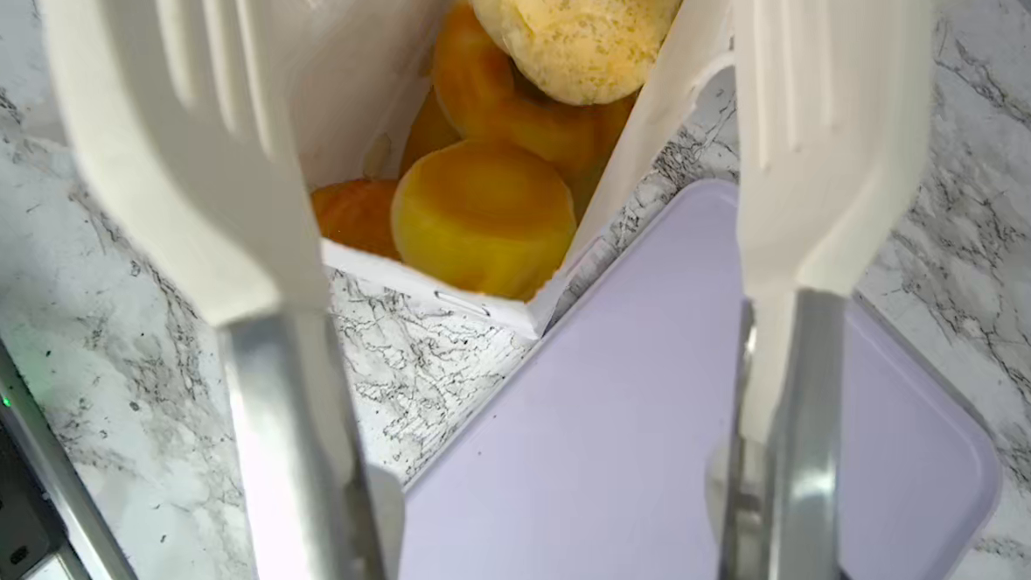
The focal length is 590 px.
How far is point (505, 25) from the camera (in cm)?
24.0
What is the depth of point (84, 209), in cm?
38.7
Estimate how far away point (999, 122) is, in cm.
43.2
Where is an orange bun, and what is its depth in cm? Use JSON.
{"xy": [486, 213], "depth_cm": 21.8}
